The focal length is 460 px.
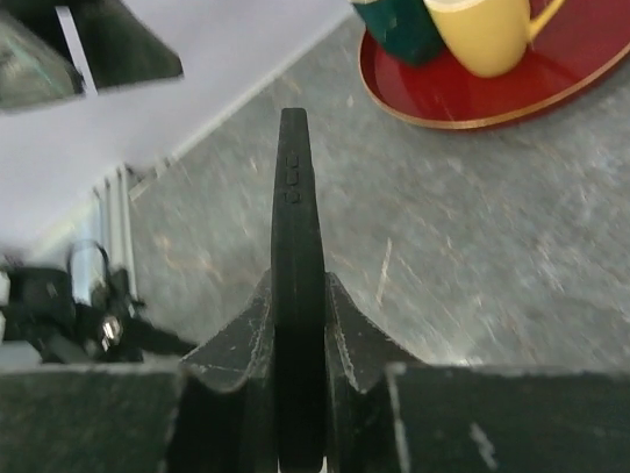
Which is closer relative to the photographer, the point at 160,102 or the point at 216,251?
the point at 216,251

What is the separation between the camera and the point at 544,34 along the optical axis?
43.8 cm

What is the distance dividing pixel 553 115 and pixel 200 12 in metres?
0.487

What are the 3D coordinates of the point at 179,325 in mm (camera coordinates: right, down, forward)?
(-162, 107, 545)

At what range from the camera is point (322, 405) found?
108mm

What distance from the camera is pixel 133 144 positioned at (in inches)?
29.64

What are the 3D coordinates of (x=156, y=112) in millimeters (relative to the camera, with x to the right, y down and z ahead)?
(-257, -201, 723)

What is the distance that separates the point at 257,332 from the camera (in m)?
0.095

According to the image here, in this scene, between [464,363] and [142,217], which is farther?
[142,217]

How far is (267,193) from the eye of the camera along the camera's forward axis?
559 mm

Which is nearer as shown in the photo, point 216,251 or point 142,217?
point 216,251

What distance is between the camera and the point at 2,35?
0.197 metres

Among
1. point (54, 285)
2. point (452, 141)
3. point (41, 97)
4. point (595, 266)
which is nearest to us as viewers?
point (41, 97)

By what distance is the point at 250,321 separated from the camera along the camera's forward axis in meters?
0.103

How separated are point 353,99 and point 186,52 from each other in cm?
28.9

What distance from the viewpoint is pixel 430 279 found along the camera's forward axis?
0.402 m

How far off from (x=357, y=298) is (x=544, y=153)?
0.687ft

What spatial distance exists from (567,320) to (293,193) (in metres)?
0.283

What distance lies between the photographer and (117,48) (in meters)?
0.263

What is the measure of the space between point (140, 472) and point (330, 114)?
1.816 ft

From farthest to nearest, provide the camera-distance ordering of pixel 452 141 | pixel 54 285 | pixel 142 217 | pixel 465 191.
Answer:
1. pixel 142 217
2. pixel 54 285
3. pixel 452 141
4. pixel 465 191

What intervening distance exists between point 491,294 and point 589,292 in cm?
6.9

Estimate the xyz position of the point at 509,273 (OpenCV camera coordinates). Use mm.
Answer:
(157, 30, 368)
